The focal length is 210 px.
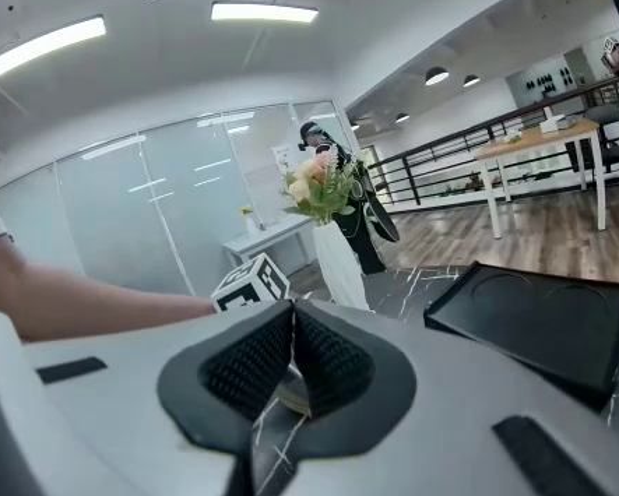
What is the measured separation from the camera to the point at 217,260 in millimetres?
2471

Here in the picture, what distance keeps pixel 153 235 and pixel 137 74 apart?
2.170m

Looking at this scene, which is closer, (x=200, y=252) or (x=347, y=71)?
(x=200, y=252)

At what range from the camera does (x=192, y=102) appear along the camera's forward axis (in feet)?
6.817

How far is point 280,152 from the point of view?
108.34 inches

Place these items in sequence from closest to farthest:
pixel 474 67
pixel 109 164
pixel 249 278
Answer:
pixel 249 278 < pixel 109 164 < pixel 474 67

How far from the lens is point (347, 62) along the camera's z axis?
261.1cm

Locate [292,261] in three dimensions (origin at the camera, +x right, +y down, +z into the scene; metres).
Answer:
(-0.222, 0.189, 2.838)

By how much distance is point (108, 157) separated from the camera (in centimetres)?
170.7

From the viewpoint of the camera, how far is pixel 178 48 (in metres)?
1.702

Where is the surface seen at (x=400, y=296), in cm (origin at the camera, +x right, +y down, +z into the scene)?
(20.0, 11.3, 46.1)

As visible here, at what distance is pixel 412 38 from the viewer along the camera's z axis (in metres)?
1.689

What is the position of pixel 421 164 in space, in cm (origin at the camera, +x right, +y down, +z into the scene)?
(186.1, -129.7, 305.1)

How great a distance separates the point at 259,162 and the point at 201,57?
1818 mm

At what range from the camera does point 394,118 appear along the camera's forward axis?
4.032 metres

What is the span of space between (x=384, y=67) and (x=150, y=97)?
10.836 ft

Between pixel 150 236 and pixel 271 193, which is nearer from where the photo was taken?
pixel 150 236

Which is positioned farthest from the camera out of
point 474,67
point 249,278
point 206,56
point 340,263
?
point 474,67

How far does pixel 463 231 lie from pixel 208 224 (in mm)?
2864

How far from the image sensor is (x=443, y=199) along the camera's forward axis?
288.5cm

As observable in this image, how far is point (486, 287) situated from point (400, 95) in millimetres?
4999

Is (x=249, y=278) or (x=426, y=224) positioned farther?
(x=426, y=224)

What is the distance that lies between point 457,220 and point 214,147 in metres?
3.161
